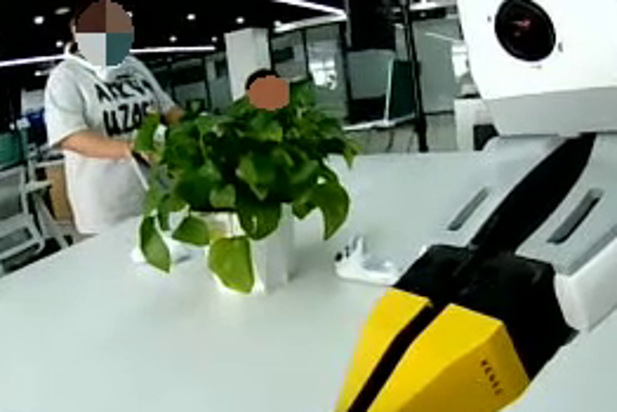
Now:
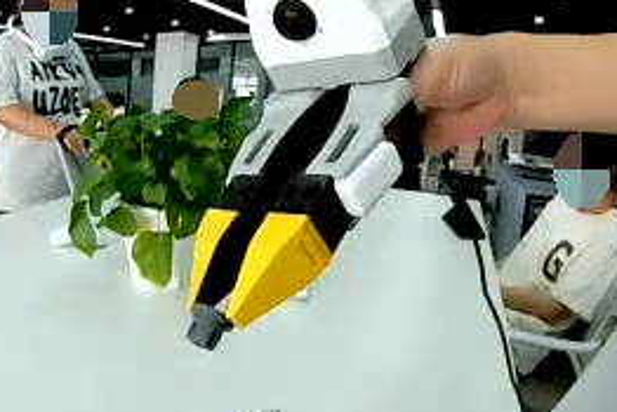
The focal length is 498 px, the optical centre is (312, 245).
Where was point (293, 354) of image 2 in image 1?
hidden
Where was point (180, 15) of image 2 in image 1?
[243, 11]
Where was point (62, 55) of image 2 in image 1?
[125, 73]
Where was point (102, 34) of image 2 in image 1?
[169, 44]
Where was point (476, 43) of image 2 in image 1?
moved
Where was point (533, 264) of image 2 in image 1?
out of view
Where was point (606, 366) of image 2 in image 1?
out of view
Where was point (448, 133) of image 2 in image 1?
moved
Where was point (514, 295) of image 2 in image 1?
out of view
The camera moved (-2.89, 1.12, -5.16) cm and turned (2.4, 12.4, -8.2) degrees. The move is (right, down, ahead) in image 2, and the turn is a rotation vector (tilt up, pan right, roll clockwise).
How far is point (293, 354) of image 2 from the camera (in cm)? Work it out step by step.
Same point in image 1: hidden, so can't triangulate
Depth by eye ≈ 58.6 cm
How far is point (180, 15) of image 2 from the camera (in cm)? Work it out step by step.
Same point in image 1: (243, 11)
Lens distortion: too large to triangulate
Depth by eye ≈ 549.7 cm
